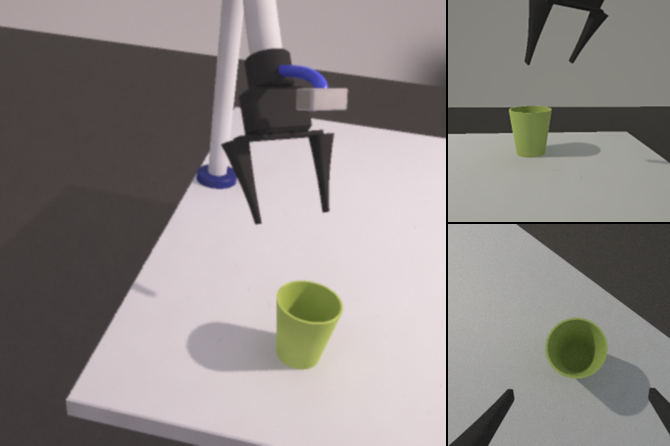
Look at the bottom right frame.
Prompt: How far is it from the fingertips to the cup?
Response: 0.193 m.

